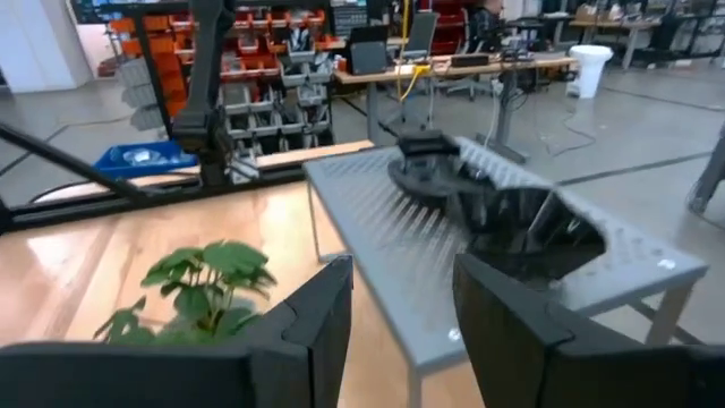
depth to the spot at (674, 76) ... 4.8 metres
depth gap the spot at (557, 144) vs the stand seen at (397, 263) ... 2.8 metres
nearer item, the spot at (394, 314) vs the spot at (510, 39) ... The spot at (394, 314)
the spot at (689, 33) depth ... 4.7 metres
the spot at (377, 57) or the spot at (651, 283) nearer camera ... The spot at (651, 283)
